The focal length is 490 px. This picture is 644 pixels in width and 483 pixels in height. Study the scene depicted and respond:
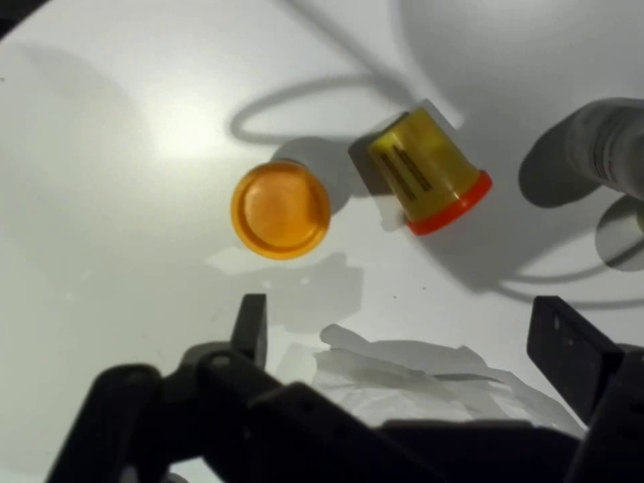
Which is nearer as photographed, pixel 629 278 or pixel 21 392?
pixel 629 278

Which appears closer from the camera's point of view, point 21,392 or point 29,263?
point 29,263

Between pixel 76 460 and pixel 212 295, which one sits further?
pixel 212 295

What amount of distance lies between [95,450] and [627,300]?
341mm

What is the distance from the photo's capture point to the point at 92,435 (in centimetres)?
8.8

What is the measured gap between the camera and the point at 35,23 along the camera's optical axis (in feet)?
0.87

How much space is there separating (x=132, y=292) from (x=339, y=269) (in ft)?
0.45

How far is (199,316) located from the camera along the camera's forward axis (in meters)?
0.33

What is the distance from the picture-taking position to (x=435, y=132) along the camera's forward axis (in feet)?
0.83

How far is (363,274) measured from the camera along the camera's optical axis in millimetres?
320

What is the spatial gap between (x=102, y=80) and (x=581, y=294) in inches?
12.74

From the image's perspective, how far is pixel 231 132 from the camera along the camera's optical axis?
0.29m

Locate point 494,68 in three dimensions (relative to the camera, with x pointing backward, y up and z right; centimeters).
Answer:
(-27.8, 9.7, 9.6)

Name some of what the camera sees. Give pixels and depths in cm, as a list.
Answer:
- orange-lidded tub (280, 209): 24.8 cm
- red-lidded tub (429, 174): 25.4 cm

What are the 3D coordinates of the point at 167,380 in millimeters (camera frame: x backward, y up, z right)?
(-113, -32, -36)

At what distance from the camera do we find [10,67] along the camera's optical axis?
0.896ft

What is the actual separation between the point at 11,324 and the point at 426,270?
0.28 metres

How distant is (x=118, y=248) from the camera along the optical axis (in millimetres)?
312
